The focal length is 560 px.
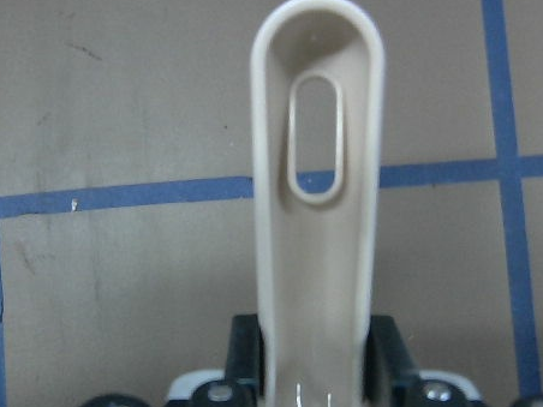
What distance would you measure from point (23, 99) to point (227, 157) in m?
0.098

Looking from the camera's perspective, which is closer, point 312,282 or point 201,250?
point 312,282

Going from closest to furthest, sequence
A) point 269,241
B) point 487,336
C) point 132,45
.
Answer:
point 269,241 < point 487,336 < point 132,45

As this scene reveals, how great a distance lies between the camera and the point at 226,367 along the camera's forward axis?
121mm

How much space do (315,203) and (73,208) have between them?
0.134 meters

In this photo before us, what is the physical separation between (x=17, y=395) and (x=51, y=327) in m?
0.033

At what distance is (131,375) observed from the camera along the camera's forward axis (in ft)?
0.789

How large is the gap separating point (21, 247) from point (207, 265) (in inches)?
3.33

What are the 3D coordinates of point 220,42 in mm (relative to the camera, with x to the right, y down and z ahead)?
(-23, -74, 257)

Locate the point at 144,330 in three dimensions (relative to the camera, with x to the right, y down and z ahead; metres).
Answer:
(-0.056, 0.056, 0.242)

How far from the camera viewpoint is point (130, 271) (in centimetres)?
24.6

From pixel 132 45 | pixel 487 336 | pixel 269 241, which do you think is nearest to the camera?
pixel 269 241

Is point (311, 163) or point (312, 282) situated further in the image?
point (311, 163)

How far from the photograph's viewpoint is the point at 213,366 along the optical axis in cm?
23.9

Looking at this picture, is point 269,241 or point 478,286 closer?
point 269,241

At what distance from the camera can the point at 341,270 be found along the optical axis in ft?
0.527

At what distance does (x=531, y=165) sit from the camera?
9.66 inches

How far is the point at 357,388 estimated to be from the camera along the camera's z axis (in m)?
0.150

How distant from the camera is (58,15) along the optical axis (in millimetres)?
261

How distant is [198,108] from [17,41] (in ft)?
0.300

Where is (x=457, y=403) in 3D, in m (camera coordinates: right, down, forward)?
(0.034, 0.036, 0.100)

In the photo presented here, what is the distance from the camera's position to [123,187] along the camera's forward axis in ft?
0.821

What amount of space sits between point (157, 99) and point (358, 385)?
0.531ft
